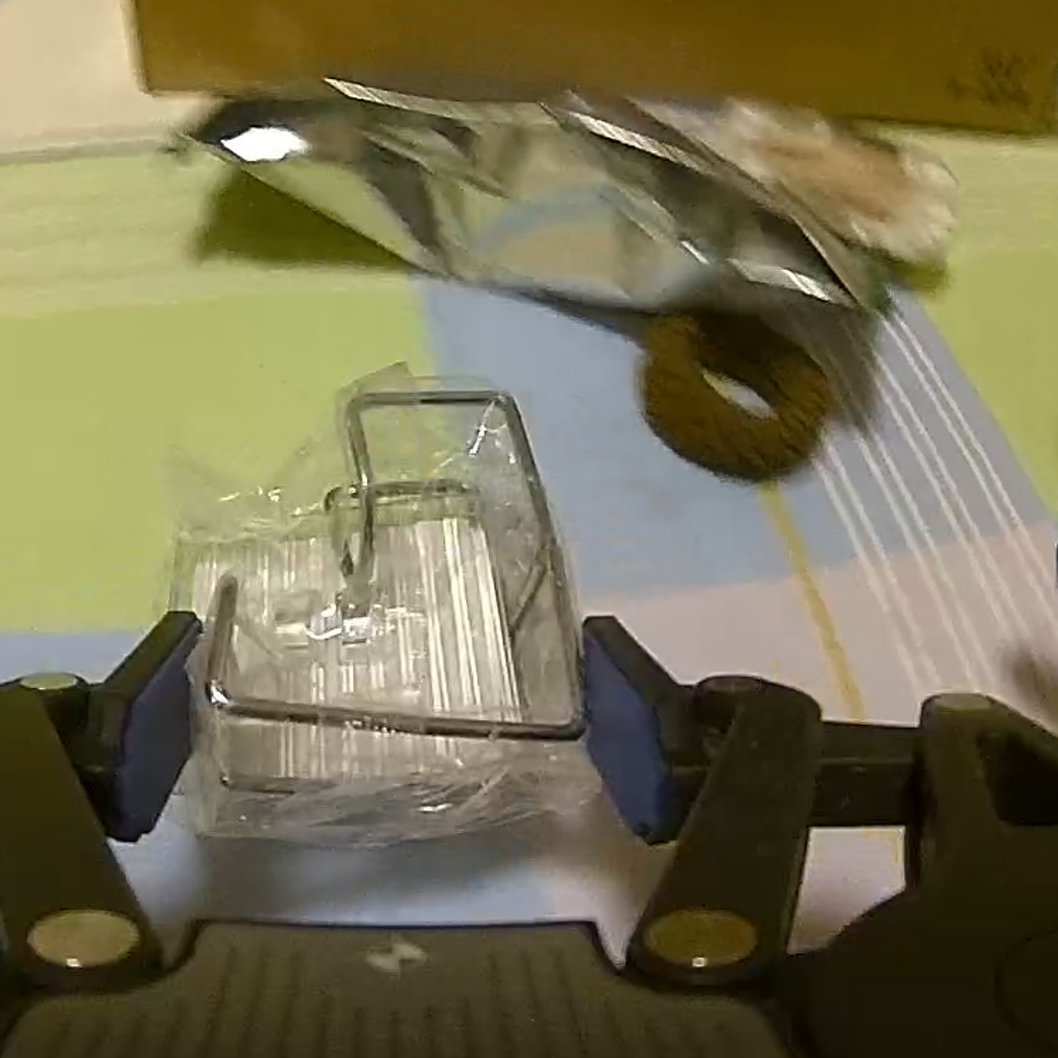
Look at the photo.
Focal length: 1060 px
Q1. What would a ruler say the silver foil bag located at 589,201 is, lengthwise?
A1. 14 cm.

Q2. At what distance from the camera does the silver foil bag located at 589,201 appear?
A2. 24 cm.

